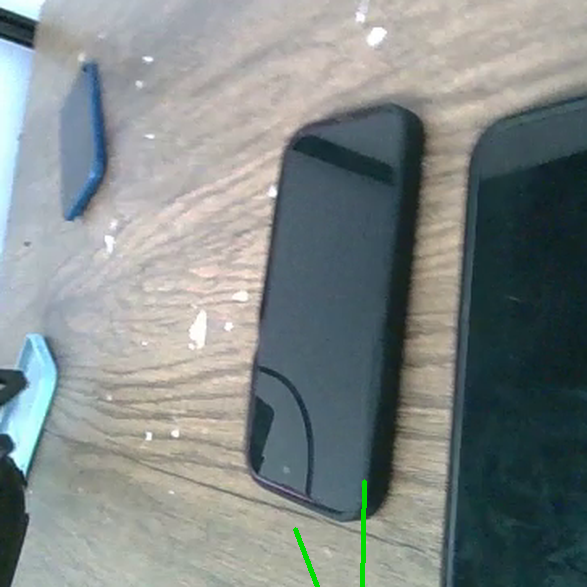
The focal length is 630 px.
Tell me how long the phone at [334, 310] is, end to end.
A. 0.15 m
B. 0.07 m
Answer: A.
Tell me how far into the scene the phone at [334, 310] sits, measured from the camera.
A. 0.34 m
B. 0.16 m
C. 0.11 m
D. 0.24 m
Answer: D.
